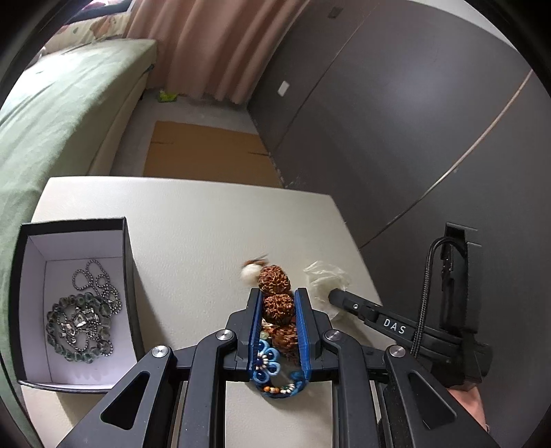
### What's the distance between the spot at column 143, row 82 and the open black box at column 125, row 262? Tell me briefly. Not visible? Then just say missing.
Roughly 50.4 inches in a straight line.

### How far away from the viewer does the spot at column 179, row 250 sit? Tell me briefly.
7.4 inches.

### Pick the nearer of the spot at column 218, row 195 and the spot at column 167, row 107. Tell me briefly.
I'd say the spot at column 218, row 195.

